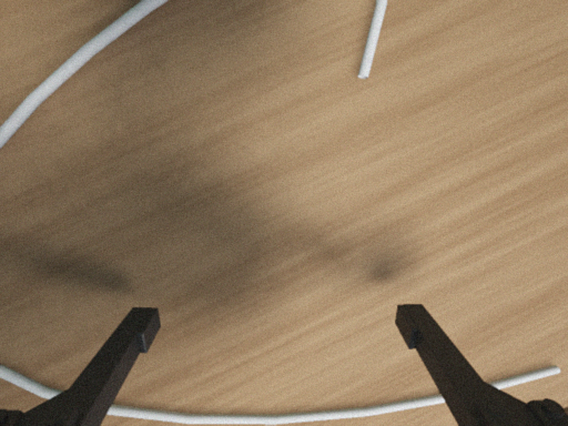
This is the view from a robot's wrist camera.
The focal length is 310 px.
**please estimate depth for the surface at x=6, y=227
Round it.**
12 cm

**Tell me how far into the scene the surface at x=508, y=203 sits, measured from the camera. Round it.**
15 cm

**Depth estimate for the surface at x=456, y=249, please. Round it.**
15 cm

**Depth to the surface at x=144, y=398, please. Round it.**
15 cm

